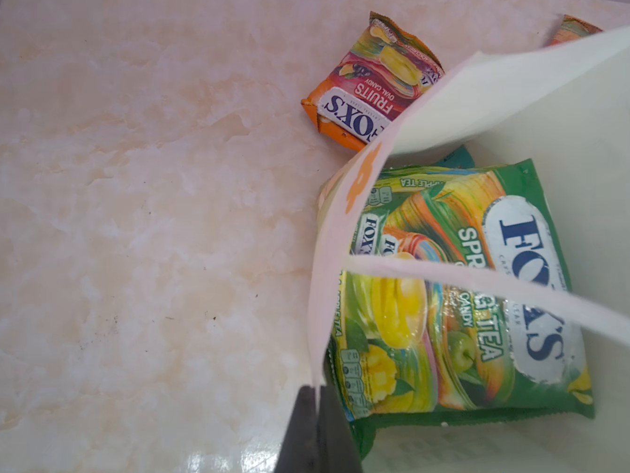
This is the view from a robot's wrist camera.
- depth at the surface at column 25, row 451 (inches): 11.7
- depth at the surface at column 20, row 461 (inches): 11.6
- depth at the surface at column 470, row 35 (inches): 14.9
